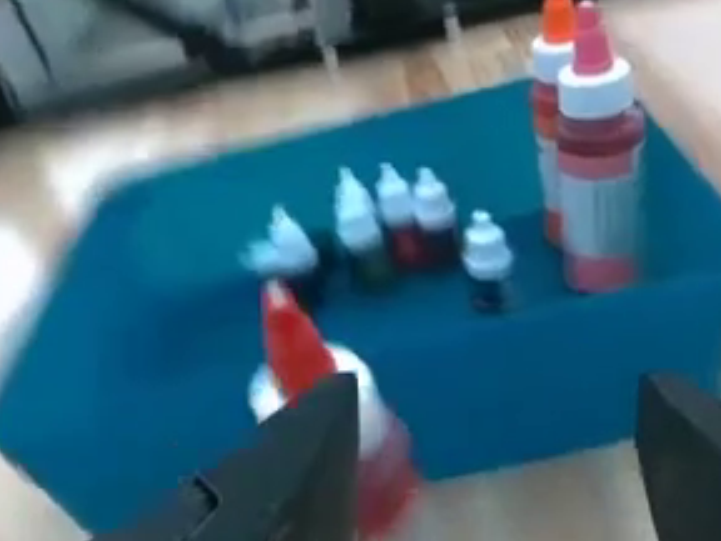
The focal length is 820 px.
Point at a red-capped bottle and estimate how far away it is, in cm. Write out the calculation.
Location: (599, 111)
Edges: (559, 147), (639, 147)
Size in pixels = 639 - 559 = 80 px
Real size ≈ 3.0 cm
Depth = focal length · real size / size in pixels = 820 · 3.0 / 80 = 30.8 cm
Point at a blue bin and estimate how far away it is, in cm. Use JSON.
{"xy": [121, 412], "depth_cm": 24.8}
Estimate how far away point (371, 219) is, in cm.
37.7
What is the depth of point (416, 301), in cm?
37.8
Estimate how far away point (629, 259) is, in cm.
33.5
